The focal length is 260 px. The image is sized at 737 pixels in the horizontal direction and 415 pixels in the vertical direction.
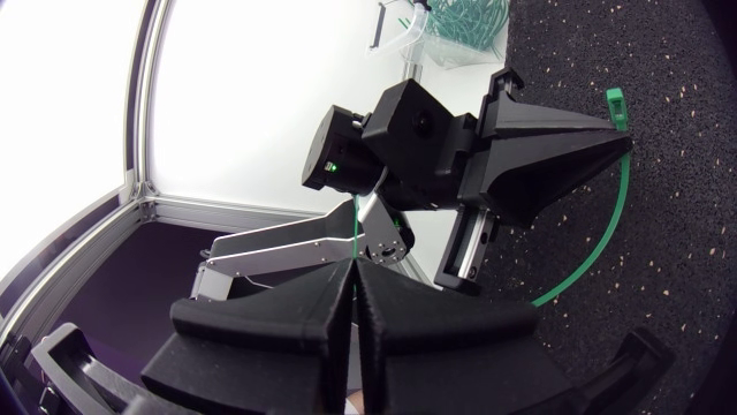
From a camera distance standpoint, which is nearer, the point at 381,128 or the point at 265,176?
the point at 381,128

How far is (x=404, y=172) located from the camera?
16.8 cm

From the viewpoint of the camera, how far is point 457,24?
1.062 ft

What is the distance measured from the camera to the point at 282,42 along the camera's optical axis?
0.582 m

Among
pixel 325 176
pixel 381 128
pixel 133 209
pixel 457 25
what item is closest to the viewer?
pixel 381 128

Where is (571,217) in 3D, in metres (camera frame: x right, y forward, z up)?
(0.225, 0.206, -0.024)

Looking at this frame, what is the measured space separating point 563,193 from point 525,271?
0.666 ft

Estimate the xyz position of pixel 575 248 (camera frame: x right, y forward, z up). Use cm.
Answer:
(22.3, 19.6, -5.6)

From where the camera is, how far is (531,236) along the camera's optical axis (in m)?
0.261

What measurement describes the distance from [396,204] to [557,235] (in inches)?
7.50

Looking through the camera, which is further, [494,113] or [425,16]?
[425,16]

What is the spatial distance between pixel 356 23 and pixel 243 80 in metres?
0.337

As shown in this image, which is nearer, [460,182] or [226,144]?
[460,182]

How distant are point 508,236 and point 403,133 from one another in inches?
9.92

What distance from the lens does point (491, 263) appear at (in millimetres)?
325

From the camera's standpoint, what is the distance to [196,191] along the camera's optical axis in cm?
66.8

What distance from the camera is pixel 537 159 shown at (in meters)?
0.099

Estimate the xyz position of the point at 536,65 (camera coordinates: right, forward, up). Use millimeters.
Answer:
(234, 254, 170)

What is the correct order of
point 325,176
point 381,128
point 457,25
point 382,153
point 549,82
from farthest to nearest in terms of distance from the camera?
point 457,25, point 549,82, point 325,176, point 382,153, point 381,128

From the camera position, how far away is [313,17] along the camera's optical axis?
22.54 inches

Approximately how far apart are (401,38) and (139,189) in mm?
764

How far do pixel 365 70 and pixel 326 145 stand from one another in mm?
557

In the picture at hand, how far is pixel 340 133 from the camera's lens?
0.187 m
